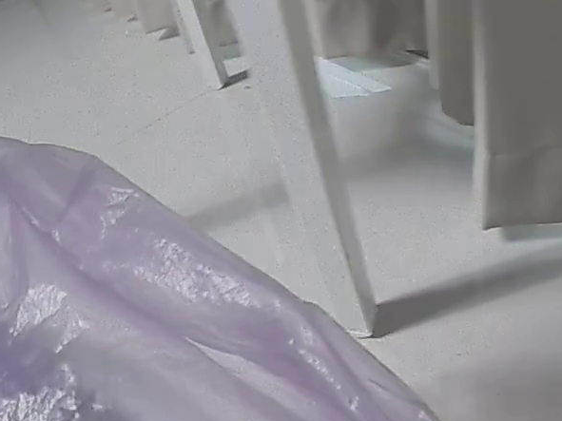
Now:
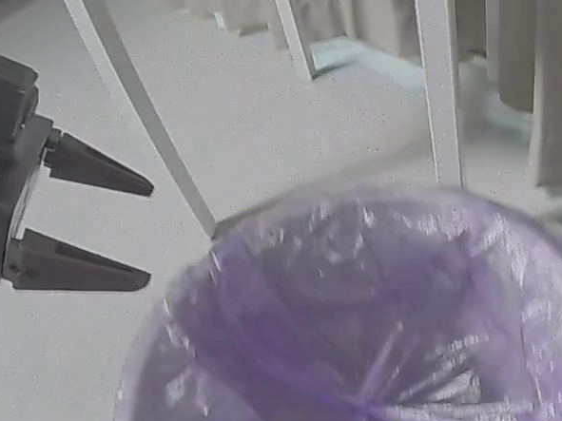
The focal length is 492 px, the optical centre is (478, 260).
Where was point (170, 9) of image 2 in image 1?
[99, 11]
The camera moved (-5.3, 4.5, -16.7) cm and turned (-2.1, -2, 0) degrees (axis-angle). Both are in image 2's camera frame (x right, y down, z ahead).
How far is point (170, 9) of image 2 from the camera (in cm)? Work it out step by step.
In image 1: (99, 11)
Lens distortion: too large to triangulate
Estimated depth ≈ 114.6 cm
